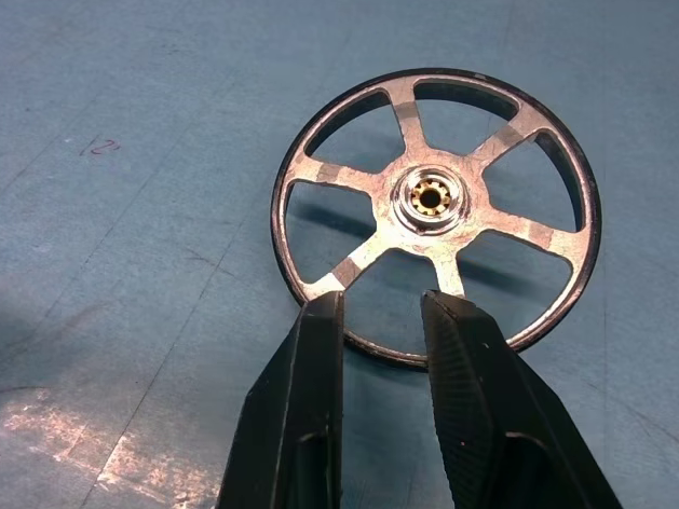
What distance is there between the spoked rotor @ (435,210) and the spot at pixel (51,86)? approximately 15.9 cm
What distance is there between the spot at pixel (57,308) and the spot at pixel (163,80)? approximately 10.2 cm
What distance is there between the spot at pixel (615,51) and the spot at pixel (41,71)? approximately 26.1 cm
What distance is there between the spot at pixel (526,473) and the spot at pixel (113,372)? approximately 10.3 cm
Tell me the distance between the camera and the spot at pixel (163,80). approximately 17.3 cm
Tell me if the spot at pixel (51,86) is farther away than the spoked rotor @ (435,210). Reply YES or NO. YES
